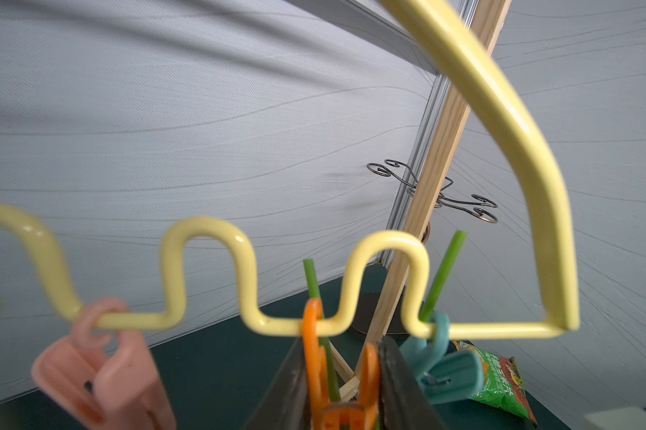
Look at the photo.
| the orange clothespin at 356,414 lateral position vs fingertips | Right 0.003 m |
